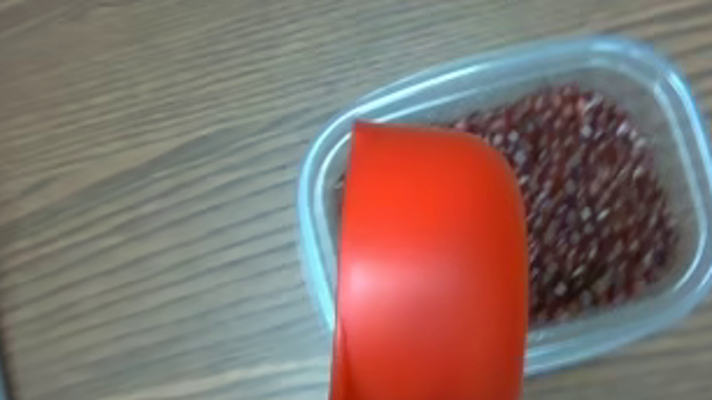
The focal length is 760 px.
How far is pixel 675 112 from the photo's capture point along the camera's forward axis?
28.7 cm

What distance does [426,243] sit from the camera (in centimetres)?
9.9

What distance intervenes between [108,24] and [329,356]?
20.9 cm

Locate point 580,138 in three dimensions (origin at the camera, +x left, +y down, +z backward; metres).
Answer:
(-0.094, -0.025, -0.320)

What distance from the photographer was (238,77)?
0.389 metres

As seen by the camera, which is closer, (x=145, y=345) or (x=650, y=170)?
(x=650, y=170)

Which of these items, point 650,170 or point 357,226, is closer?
point 357,226

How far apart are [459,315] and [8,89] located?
373 mm

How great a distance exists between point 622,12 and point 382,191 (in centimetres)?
30.4

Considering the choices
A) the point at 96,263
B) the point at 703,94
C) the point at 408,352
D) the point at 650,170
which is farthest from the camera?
the point at 96,263

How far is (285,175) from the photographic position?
378 millimetres

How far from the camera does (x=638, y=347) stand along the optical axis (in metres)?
0.345

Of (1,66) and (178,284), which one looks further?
(1,66)

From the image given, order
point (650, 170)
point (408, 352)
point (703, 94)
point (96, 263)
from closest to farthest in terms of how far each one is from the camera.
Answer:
point (408, 352), point (650, 170), point (703, 94), point (96, 263)

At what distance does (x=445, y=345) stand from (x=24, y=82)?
369mm

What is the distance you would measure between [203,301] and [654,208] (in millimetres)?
215

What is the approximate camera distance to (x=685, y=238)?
0.978ft

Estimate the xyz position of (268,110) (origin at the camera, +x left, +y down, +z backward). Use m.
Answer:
(0.044, -0.045, -0.384)

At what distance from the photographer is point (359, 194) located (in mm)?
103

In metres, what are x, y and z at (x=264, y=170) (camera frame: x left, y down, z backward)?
(0.046, -0.014, -0.380)

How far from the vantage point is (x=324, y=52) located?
1.262ft

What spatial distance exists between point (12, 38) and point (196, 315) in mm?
181

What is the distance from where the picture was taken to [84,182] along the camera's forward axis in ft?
1.287
